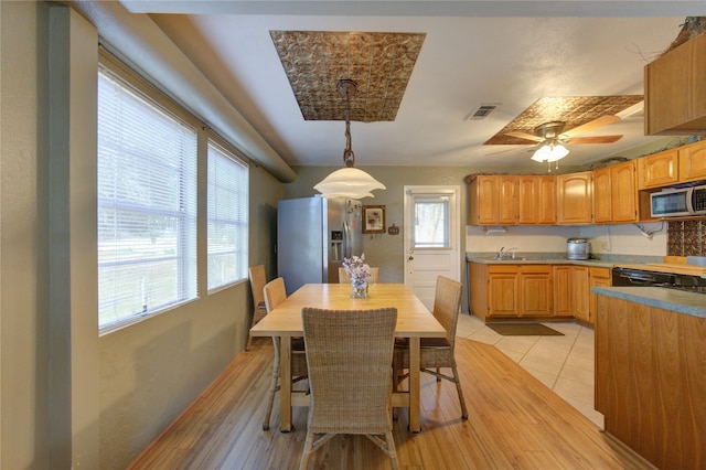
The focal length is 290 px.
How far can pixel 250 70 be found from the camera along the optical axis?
205 centimetres

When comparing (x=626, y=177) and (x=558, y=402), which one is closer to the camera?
(x=558, y=402)

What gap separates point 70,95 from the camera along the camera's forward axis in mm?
1196

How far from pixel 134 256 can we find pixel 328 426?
1432 millimetres

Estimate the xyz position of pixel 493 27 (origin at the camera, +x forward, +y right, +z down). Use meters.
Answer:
(1.63, 0.80, -1.18)

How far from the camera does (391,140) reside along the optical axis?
359 cm

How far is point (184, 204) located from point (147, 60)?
1.02 metres

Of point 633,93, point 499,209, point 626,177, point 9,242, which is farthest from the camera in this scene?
point 499,209

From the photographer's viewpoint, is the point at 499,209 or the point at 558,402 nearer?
the point at 558,402

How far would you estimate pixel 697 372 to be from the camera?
134 cm

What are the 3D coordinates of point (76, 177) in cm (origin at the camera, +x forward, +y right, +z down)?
(122, -117, -24)

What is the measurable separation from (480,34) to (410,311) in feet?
5.74

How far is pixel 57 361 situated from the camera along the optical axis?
46.2 inches

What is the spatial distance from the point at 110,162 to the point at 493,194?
179 inches

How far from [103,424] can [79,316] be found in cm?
62

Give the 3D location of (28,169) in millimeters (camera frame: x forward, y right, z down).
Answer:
(1106, -1245, -252)

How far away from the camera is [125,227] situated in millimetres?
1612

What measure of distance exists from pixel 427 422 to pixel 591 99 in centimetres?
297

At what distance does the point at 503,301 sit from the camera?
13.8 feet

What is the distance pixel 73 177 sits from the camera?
1205 mm

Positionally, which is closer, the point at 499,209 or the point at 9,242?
the point at 9,242

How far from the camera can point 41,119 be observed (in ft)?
3.78

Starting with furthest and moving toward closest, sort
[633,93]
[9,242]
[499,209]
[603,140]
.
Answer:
[499,209], [603,140], [633,93], [9,242]
